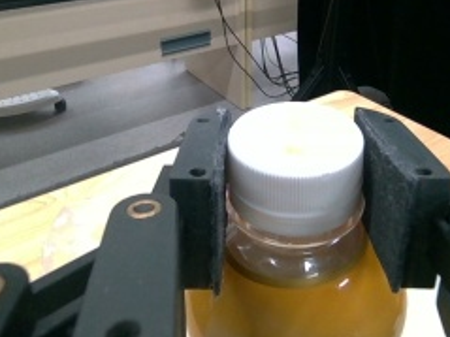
Using depth, how far is the white cap @ [296, 142] from the bottle @ [305, 294]? In centimeters, please.
Answer:
3.2 cm
Jaw opening for the white cap? In centimeters, please.
Answer:
2.8 cm
The bottle is how far from the camera? In centimeters, please.
Answer:
8.6 cm
